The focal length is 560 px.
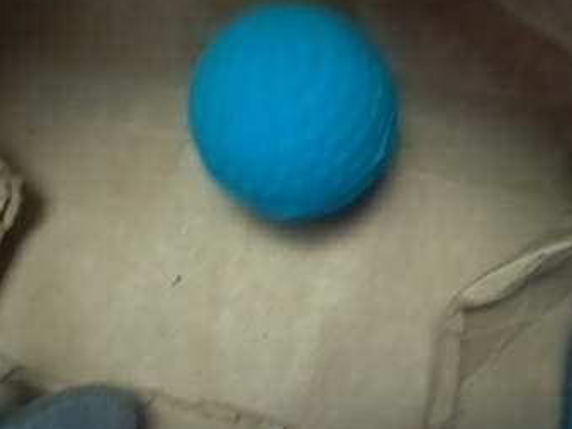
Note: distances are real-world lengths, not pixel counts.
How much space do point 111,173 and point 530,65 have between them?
0.325 ft

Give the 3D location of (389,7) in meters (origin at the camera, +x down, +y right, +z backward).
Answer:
(-0.044, 0.022, -0.123)

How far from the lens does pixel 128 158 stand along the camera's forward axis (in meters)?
0.138

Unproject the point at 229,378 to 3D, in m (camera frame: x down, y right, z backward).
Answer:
(0.037, -0.013, -0.125)

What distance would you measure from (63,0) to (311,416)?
0.357ft

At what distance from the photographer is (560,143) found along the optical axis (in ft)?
0.434

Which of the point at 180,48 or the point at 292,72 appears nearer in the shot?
the point at 292,72

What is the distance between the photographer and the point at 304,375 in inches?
4.89

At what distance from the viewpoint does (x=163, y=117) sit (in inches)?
5.50

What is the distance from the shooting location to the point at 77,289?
0.432 feet

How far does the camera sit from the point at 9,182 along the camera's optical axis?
0.438 ft

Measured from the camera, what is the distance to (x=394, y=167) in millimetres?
134

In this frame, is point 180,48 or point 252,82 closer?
point 252,82

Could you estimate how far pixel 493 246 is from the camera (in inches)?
5.08

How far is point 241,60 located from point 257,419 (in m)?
0.075

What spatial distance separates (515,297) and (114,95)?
0.106 metres

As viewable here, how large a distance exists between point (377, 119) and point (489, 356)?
0.193 feet

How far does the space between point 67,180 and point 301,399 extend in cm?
7.5

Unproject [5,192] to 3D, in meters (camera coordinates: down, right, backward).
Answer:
(-0.005, -0.063, -0.133)

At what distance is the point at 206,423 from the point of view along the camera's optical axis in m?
0.123
